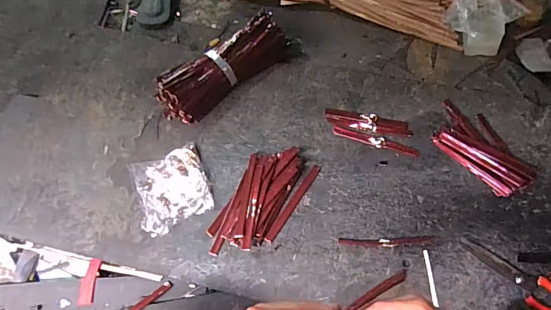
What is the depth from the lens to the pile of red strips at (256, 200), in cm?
63.5
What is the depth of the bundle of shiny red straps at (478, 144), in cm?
65.0
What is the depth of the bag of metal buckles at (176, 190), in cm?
66.4
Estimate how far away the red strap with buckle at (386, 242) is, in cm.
60.8
